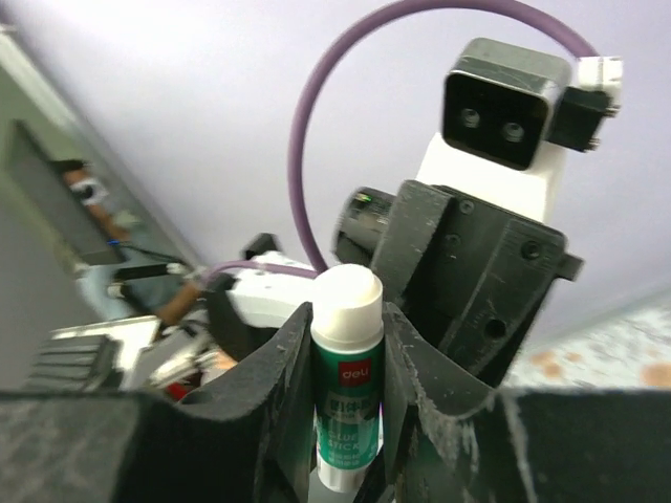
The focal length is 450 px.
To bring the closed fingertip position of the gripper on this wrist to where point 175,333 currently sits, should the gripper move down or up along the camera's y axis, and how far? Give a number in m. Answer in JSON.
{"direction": "down", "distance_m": 0.120}

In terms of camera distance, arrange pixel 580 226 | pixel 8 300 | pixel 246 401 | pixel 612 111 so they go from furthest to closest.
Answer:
1. pixel 8 300
2. pixel 580 226
3. pixel 612 111
4. pixel 246 401

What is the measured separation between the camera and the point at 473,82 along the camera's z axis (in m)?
0.163

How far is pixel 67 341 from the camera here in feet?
2.472

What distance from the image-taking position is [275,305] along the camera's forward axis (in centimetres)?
40.1

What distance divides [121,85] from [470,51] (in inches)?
25.17

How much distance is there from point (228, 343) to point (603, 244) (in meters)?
0.611

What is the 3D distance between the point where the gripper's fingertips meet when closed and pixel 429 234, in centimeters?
5.1

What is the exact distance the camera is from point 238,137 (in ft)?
2.264

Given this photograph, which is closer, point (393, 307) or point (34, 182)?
point (393, 307)

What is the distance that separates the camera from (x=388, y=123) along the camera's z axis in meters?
0.662

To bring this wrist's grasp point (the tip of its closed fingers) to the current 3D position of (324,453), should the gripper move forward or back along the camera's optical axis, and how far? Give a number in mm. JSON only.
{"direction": "back", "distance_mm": 19}

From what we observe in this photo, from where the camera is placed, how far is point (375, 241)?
27.9 centimetres

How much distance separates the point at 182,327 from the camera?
2.632 ft

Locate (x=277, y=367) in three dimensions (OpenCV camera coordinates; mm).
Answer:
(-12, 23, 91)

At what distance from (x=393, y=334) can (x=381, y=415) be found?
0.030m

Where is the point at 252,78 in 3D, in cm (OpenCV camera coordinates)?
(-11.8, -24.6, 64.9)

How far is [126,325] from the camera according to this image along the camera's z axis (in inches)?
25.19

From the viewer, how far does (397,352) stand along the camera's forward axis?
10.0 centimetres

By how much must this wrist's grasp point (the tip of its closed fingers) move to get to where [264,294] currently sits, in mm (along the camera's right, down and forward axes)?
(-66, 18, 253)

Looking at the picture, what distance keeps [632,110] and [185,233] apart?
0.710 meters

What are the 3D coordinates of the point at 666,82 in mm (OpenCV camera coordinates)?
(455, -233, 605)

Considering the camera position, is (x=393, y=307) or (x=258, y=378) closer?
(x=258, y=378)

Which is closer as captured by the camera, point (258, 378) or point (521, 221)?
point (258, 378)

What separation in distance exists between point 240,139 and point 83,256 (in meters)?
0.304

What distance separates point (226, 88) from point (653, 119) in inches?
24.12

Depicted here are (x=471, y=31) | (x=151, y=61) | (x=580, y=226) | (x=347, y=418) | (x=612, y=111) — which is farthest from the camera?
(x=580, y=226)
